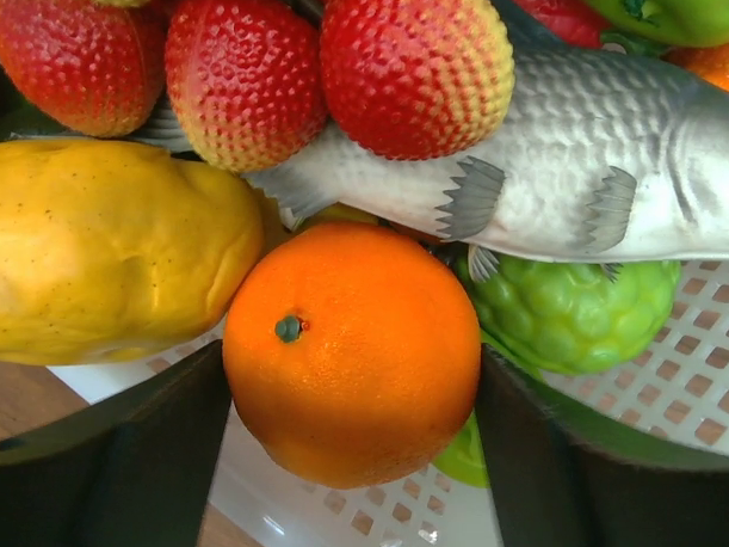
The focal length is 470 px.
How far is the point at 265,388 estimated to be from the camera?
111mm

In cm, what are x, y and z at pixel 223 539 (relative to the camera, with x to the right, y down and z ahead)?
(-7.5, 14.1, 24.6)

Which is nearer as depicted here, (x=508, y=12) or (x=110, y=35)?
(x=110, y=35)

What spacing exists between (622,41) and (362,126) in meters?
0.11

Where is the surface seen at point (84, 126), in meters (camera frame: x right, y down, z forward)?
(-0.069, -0.036, 0.116)

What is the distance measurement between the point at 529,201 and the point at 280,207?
0.07m

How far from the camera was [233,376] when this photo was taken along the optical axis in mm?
118

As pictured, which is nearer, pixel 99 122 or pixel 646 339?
pixel 99 122

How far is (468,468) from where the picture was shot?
0.17m

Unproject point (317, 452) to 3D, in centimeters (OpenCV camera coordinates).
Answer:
(-1.1, 4.2, 11.1)

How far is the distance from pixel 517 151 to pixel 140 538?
0.365 ft

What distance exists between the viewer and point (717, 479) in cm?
4.3

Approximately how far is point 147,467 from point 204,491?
0.04 meters

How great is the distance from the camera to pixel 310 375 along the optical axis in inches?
4.20

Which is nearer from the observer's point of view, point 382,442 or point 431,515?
point 382,442

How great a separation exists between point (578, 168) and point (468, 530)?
0.407ft

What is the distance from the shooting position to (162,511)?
0.316 feet

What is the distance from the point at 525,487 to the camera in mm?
95

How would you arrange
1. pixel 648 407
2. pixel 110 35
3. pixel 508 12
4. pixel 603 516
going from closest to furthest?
pixel 603 516, pixel 110 35, pixel 508 12, pixel 648 407

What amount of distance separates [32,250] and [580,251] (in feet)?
0.41

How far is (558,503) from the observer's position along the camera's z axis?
78 mm

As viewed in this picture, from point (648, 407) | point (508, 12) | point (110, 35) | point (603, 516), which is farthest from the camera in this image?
point (648, 407)

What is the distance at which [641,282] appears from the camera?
0.448 feet
